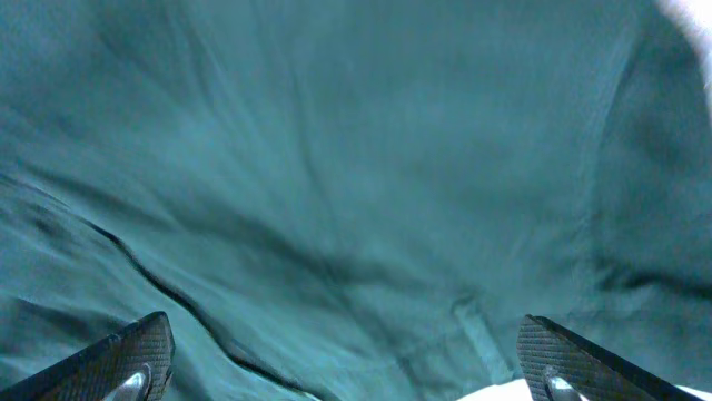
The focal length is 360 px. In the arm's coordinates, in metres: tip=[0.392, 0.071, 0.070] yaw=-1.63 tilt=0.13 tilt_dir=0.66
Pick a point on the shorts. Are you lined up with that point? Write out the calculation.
Shorts: at (333, 167)
Going straight down, the gripper lands at: (368, 219)
Offset right in the picture: about -0.016 m
Offset up in the picture: about 0.024 m
Picture right, in the arm's axes = (cos(yaw), sin(yaw)) = (cos(-1.63), sin(-1.63)) = (-0.059, -0.998)
Picture up, in the arm's axes = (-sin(yaw), cos(yaw)) = (0.998, -0.059)
Move = offset right * picture right + offset up * picture up = -0.016 * (-0.059, -0.998) + 0.024 * (0.998, -0.059) = (0.025, 0.015) m
New position = tip + move = (0.392, 0.071) + (0.025, 0.015) = (0.417, 0.086) m
Length of the move = sqrt(0.025^2 + 0.015^2) = 0.029 m
Lined up (within 0.02 m)? 0.029 >= 0.02, so no
